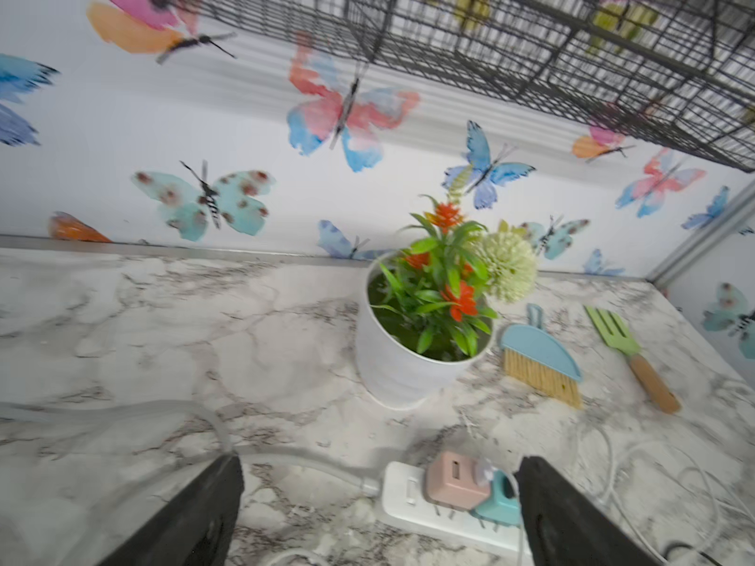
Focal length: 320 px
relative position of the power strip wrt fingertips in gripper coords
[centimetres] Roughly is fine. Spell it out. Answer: Right: two centimetres, down: nineteen centimetres and forward: ten centimetres.
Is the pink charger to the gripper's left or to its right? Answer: Right.
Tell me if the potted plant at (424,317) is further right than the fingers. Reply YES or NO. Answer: YES.
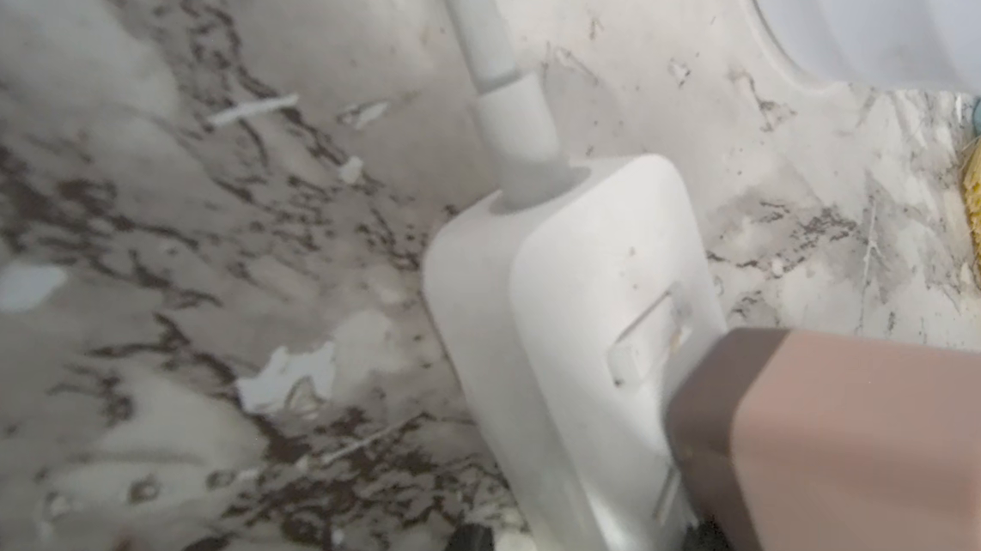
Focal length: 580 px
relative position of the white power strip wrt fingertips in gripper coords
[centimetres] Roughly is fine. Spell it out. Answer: Left: zero centimetres, up: five centimetres and forward: zero centimetres.
